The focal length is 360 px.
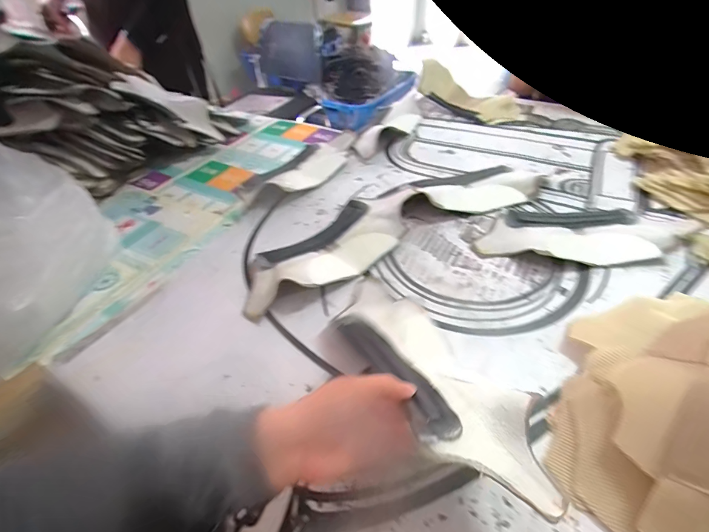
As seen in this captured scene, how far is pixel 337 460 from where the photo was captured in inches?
11.79

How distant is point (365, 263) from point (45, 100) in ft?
2.30

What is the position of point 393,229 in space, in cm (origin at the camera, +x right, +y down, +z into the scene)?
(6.6, -6.2, 61.2)

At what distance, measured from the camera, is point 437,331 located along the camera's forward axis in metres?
0.48

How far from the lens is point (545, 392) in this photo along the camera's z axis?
42.6cm

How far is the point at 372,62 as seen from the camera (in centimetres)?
222.8

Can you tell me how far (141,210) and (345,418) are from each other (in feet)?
2.25

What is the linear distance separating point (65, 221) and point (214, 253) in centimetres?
20.9

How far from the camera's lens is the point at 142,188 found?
0.81 metres

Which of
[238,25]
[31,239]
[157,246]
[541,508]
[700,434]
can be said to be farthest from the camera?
[238,25]

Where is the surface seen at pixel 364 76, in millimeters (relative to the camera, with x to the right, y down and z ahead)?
(62, -1176, 2232)

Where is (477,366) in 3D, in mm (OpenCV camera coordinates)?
(155, 126, 452)

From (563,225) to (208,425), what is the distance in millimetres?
618

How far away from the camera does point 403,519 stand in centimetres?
34.1

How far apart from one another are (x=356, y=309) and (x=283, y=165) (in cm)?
46.7

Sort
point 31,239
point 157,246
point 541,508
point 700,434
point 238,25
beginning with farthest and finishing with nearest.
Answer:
point 238,25 > point 157,246 > point 31,239 > point 700,434 > point 541,508

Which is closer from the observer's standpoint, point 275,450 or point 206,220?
point 275,450

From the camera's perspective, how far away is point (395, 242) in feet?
1.98

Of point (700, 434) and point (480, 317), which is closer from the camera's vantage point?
point (700, 434)

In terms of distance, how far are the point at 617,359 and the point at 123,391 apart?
0.60 metres

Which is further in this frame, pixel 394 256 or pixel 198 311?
pixel 394 256

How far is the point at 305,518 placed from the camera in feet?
1.13

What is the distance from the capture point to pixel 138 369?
46.9cm
